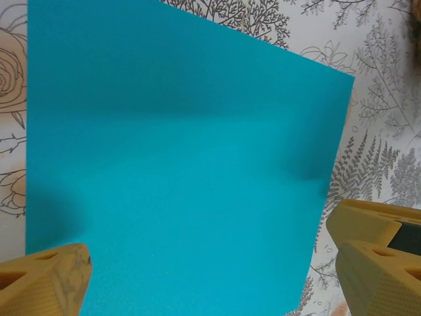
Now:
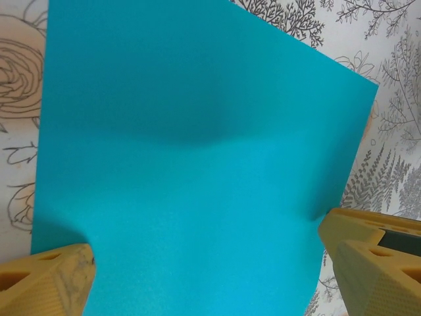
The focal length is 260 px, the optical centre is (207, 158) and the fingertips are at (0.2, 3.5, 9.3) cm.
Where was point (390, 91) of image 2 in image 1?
[367, 78]
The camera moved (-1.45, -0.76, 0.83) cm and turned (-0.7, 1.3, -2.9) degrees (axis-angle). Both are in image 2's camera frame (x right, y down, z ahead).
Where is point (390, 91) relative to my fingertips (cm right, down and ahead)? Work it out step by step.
Match in image 1: (367, 78)
Lens distortion: small
Without the rotation = (367, 78) rotated by (0.7, -1.3, 2.9) degrees = (363, 84)
Parallax in x = 363 − 390 = -27 px
Pixels from centre = 363 − 207 = 156 px
Depth = (focal length × move right − pixels from centre × move ahead) ÷ parallax = (260 × (-1.45) − 156 × 0.83) ÷ (-27) = (-377 − 129.48) ÷ (-27) = -506.48 ÷ (-27) = 18.8 cm
Right of the camera ≈ 13.4 cm
Down from the camera ≈ -4.9 cm
Offset = (right, down, depth) − fingertips = (13.4, -4.9, 18.8) − (0.2, 3.5, 9.3) = (13.2, -8.4, 9.5) cm
If I closed now, would that point be between the fingertips? no
